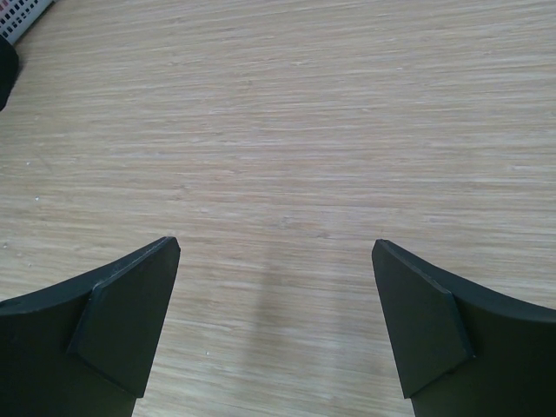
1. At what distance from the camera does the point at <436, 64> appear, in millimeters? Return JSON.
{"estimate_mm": 314}
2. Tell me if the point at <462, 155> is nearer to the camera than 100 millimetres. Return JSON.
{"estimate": false}
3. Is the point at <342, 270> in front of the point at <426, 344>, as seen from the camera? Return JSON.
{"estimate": false}
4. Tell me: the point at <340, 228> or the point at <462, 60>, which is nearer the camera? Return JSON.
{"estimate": "point at <340, 228>"}
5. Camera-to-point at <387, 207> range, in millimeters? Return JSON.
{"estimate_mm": 263}
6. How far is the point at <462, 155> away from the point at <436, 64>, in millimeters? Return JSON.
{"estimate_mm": 103}
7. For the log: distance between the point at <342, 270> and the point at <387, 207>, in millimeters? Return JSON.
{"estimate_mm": 61}
